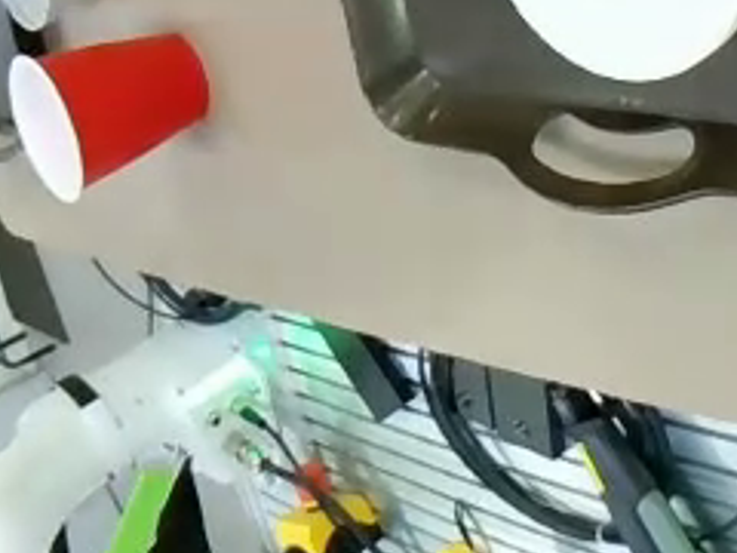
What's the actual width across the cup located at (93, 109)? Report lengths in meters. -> Approx. 0.080 meters.
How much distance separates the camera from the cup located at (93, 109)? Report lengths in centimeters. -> Approx. 65.0 centimeters.
